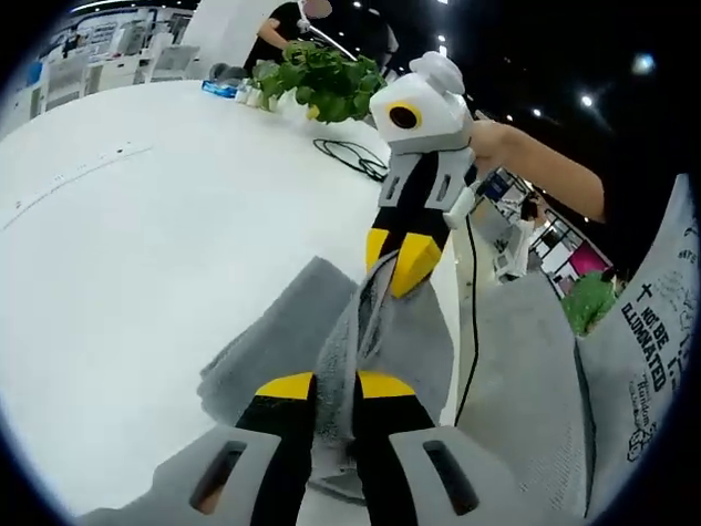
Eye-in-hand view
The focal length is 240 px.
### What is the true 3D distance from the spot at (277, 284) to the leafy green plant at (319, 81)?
0.564 m

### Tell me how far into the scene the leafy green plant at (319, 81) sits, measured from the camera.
0.480 m

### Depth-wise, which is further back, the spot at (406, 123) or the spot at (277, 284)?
The spot at (277, 284)

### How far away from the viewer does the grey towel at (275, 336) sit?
0.175 m

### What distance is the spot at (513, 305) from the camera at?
0.325 m

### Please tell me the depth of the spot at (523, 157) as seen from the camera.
0.195 m

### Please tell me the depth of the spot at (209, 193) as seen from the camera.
0.248 m

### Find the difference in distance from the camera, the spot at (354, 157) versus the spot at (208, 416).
0.549 m

